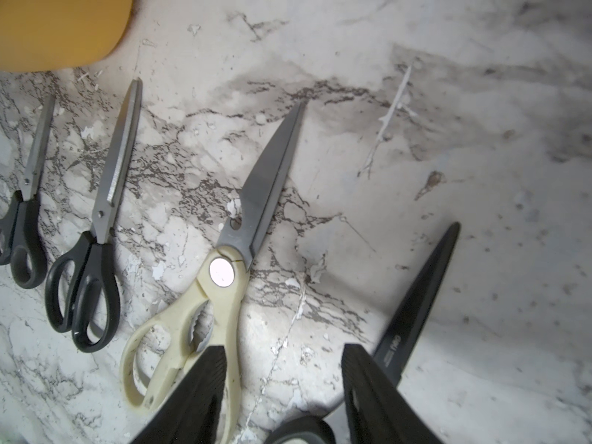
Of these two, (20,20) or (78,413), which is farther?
(78,413)

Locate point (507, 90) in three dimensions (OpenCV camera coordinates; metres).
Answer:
(0.077, -0.045, 0.098)

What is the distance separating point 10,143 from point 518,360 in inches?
12.94

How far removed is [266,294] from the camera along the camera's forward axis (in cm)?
12.9

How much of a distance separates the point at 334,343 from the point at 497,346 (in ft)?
0.209

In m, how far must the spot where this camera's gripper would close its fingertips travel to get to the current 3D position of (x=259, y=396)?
0.057

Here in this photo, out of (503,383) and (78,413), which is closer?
(503,383)

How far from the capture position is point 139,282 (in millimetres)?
150

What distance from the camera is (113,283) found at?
0.149 metres

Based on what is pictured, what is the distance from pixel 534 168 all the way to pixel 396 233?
5.1 cm

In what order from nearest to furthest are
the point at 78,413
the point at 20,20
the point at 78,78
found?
the point at 20,20
the point at 78,78
the point at 78,413

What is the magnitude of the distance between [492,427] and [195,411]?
0.119 metres

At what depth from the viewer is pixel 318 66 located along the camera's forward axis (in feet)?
0.372

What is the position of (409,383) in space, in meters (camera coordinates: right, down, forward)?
(0.050, 0.066, 0.115)

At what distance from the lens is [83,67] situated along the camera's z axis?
148mm

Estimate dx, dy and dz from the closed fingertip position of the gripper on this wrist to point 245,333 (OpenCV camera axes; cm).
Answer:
(-2.0, 0.6, 3.9)

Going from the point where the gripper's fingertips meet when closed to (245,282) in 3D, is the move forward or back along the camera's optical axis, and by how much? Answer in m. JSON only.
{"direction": "forward", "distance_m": 0.028}

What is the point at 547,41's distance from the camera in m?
0.095

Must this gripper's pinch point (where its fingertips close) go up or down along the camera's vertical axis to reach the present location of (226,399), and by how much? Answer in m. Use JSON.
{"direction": "down", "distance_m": 0.035}

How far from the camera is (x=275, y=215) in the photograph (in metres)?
0.124

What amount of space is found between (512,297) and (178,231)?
157 mm

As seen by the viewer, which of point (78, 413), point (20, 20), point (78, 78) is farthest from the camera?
point (78, 413)

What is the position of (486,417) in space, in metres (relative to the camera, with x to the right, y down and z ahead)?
(0.077, 0.075, 0.110)

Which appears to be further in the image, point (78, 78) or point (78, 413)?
point (78, 413)

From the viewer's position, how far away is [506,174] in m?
0.101

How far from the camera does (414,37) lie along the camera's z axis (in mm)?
104

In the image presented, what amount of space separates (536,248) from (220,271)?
0.129m
